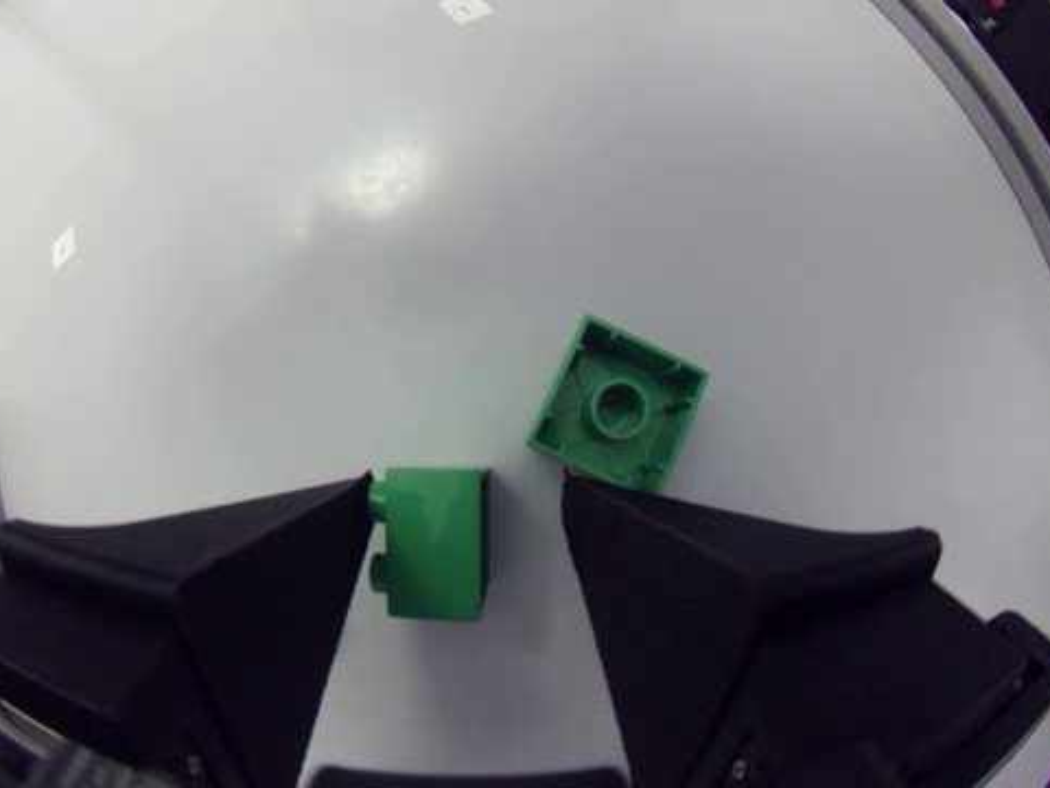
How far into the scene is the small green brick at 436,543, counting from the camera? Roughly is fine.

Around 0.10 meters.

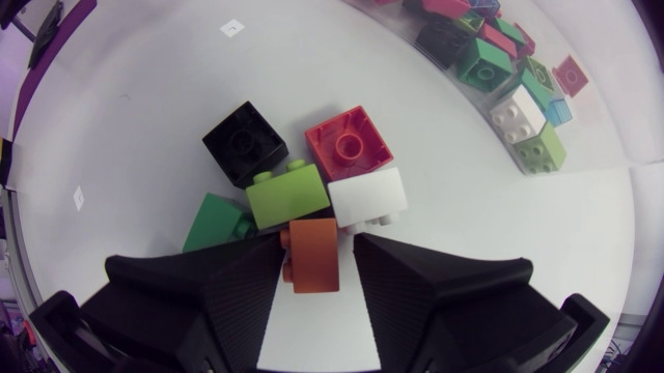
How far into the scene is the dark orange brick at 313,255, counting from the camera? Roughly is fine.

Around 0.12 meters.

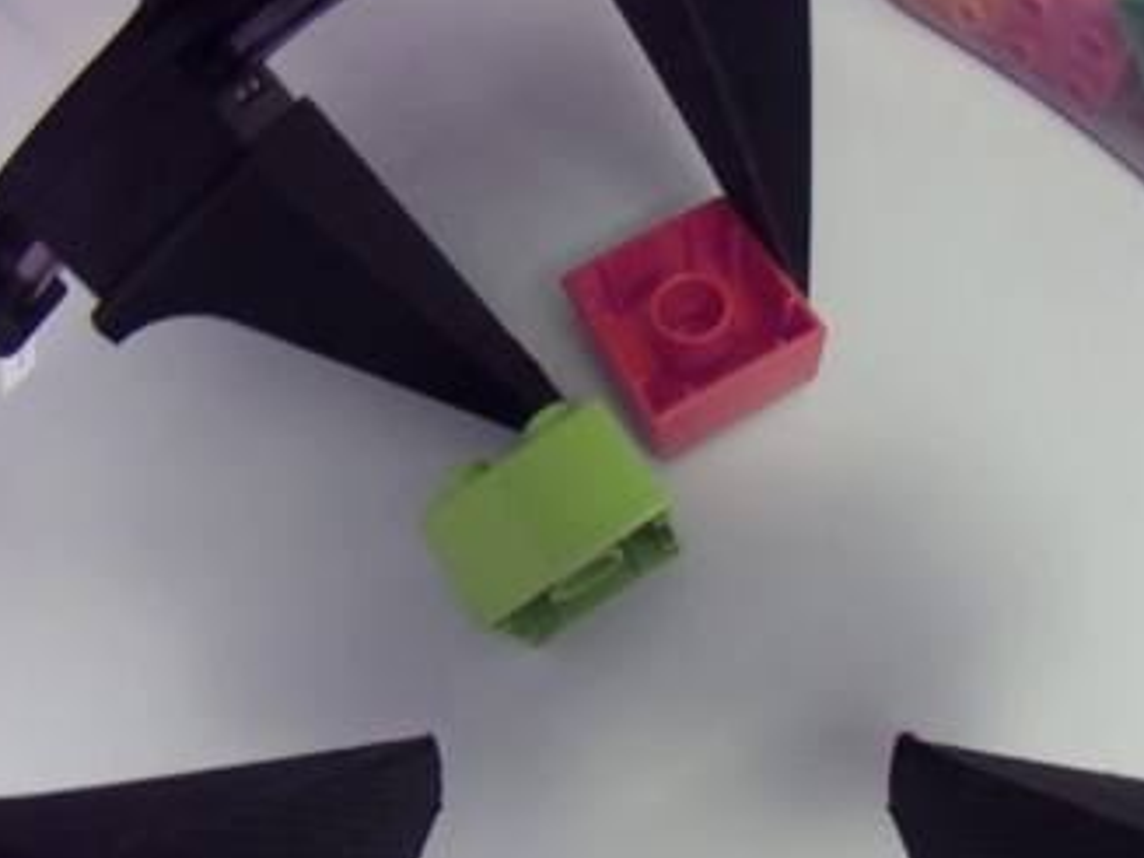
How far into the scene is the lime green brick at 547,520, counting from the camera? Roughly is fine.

Around 0.11 meters.

